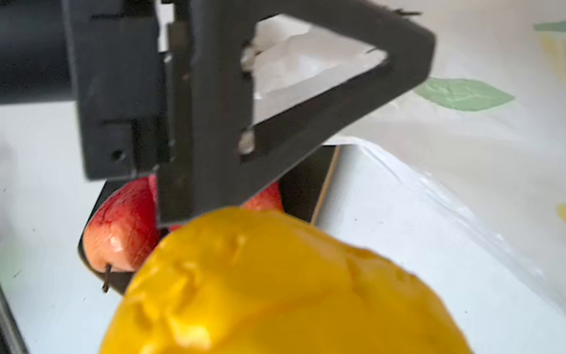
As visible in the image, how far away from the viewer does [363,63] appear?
0.14 meters

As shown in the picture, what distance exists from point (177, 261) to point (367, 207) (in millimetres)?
249

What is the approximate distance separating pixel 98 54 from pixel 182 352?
2.95 inches

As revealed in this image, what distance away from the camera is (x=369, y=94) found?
0.443 feet

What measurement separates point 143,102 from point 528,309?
0.24m

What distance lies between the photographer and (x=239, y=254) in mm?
76

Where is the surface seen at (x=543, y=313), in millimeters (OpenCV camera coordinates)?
(139, 65, 258)

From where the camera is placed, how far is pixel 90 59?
112mm

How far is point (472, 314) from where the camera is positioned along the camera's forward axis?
0.27 m

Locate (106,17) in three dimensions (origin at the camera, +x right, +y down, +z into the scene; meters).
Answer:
(-0.044, -0.038, 0.110)

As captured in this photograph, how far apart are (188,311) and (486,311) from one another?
24.2cm

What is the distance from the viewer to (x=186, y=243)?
7.9 cm

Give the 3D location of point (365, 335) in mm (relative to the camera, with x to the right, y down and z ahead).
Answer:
(12, 20, 70)

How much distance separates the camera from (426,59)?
13.6 centimetres

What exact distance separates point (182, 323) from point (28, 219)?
1.611ft

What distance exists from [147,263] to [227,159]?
0.04m

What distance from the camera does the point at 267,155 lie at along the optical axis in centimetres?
12.5

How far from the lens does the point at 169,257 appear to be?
7.8 cm
